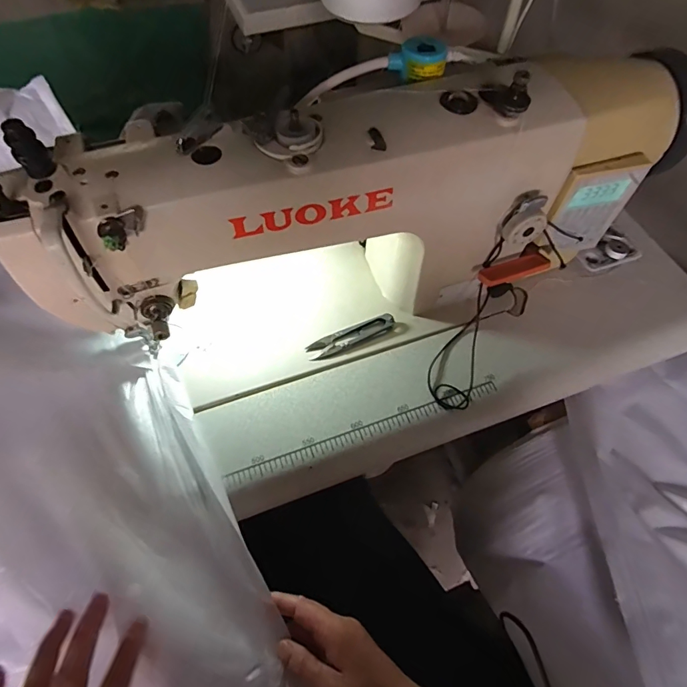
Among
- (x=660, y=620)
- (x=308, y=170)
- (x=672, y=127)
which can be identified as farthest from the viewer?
(x=660, y=620)

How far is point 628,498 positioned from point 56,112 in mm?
908

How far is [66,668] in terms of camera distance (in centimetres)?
30.1

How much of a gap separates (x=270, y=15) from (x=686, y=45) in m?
0.743

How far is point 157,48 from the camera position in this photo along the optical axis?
2.207 metres

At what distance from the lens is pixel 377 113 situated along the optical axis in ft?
1.110

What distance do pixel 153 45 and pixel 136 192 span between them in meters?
2.490

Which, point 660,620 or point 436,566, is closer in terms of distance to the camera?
point 660,620

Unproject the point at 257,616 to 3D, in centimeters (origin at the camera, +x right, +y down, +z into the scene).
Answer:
(-7.0, 22.2, 36.5)

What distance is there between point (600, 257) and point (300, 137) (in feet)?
1.436

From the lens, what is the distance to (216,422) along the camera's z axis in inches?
17.52

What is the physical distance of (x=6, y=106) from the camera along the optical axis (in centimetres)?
56.1

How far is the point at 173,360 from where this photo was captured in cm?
47.8

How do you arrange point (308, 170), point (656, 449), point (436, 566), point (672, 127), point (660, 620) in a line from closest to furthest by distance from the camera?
point (308, 170) → point (672, 127) → point (660, 620) → point (656, 449) → point (436, 566)

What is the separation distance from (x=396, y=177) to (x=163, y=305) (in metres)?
0.214

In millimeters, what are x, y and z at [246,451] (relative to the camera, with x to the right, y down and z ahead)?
(-93, 104, 433)

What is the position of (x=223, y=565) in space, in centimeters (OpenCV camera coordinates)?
(-10.1, 18.7, 37.9)

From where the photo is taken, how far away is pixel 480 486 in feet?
2.215

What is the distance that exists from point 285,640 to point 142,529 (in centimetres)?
15.0

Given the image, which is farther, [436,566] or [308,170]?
[436,566]

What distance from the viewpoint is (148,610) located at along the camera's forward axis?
35.3 centimetres

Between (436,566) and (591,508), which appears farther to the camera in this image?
(436,566)

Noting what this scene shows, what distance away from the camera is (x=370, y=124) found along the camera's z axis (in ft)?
1.094
